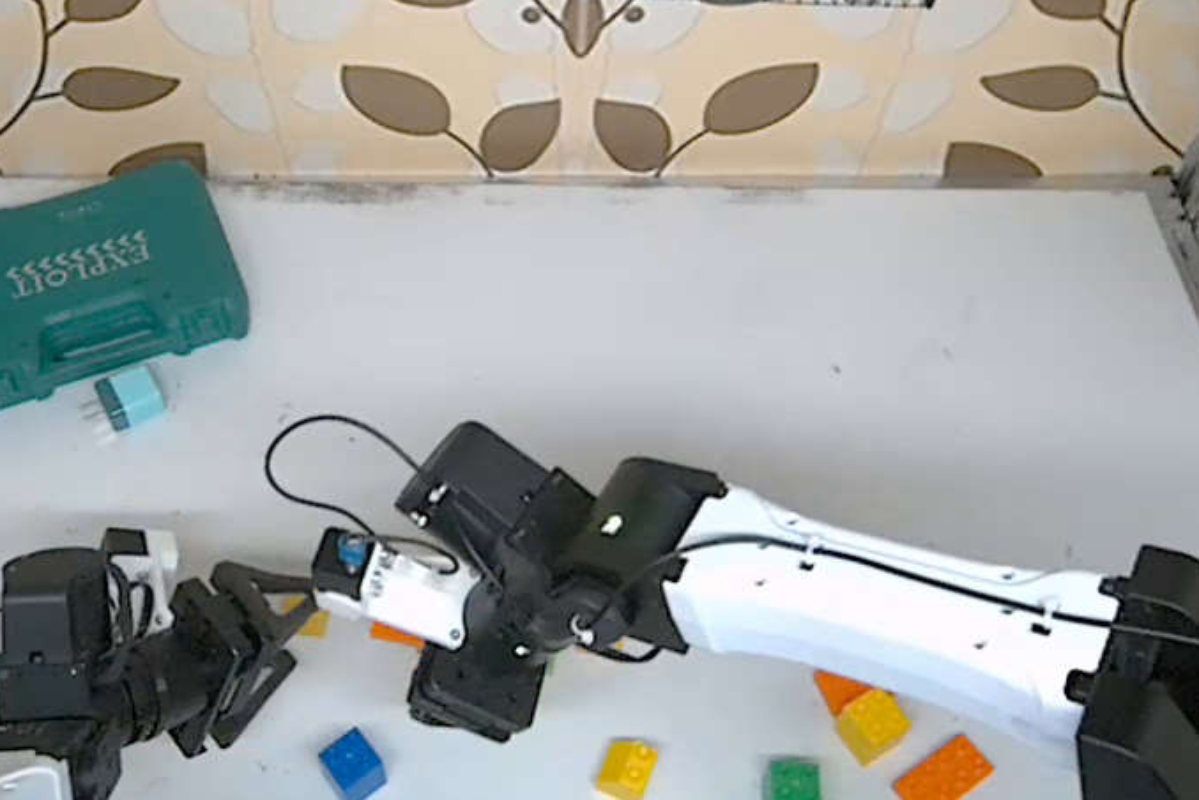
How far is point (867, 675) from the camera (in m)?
0.54
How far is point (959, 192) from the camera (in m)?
1.23
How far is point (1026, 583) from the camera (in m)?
0.51
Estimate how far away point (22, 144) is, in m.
1.24
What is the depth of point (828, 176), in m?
1.25
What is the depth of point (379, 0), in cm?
110.7
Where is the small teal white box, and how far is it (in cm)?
(131, 400), 105.0 cm
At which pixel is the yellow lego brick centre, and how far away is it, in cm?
(625, 770), 85.9 cm
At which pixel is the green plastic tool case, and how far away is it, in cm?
(36, 300), 108.5 cm
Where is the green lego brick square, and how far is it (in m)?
(793, 792), 0.839 m
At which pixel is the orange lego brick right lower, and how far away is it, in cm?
(952, 772), 87.3 cm
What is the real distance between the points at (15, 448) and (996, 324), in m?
0.83
